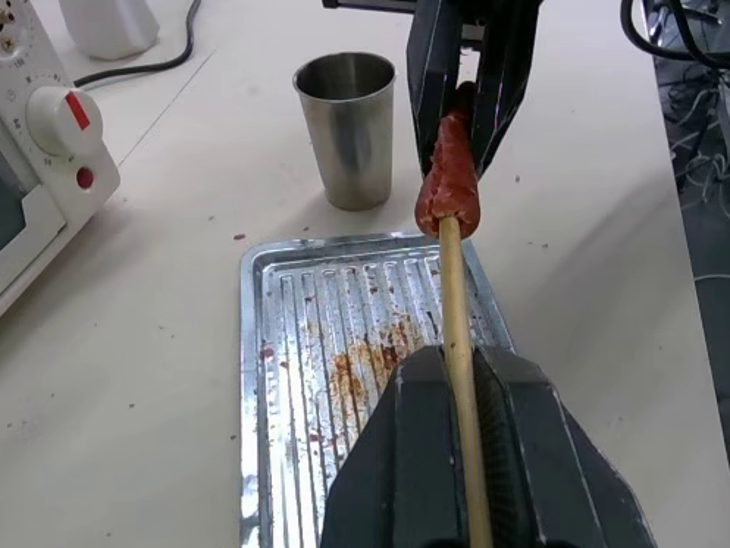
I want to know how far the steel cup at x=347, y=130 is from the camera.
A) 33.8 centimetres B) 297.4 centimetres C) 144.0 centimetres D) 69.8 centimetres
A)

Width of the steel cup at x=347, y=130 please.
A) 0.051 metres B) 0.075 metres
A)

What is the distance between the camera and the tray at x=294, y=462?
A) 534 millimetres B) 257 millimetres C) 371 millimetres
B)

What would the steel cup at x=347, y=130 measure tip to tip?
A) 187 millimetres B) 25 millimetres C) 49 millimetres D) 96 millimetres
D)

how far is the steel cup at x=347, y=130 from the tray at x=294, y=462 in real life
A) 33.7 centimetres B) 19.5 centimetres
B)

